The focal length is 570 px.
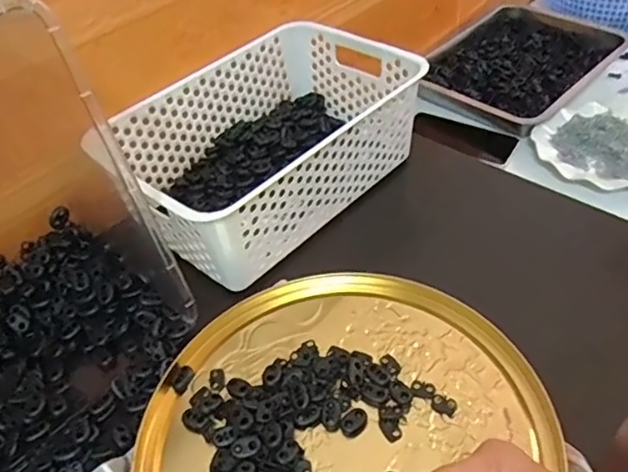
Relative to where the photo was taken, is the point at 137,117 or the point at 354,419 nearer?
the point at 354,419

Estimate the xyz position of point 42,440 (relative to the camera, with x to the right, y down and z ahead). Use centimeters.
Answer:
(-20.8, 15.6, 43.9)

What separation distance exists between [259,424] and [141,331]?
0.145 meters

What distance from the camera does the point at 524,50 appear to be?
3.227ft

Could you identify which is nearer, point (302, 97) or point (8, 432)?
point (8, 432)

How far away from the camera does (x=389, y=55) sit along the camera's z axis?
61.9 cm

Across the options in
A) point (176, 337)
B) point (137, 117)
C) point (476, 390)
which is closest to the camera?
point (476, 390)

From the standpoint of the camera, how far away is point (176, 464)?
1.389 feet

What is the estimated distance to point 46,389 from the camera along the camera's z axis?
465 mm

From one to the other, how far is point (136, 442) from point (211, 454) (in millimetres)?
60

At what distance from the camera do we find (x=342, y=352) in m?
0.462

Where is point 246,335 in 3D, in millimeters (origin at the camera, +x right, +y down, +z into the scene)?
(-58, 86, 497)

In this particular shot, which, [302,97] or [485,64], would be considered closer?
[302,97]

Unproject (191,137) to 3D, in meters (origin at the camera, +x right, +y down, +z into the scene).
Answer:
(-0.138, -0.111, 0.646)

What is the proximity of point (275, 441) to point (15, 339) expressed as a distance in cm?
24.9

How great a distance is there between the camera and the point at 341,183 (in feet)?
1.873

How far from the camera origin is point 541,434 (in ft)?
1.323

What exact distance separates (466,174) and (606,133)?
0.288m

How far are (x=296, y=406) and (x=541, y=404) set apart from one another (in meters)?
0.180

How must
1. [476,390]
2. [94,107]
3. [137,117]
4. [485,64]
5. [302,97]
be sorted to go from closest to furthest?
[94,107], [476,390], [137,117], [302,97], [485,64]

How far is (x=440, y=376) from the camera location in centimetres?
44.6

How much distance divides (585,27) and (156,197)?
2.782 ft

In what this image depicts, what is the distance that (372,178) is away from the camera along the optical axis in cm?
61.3
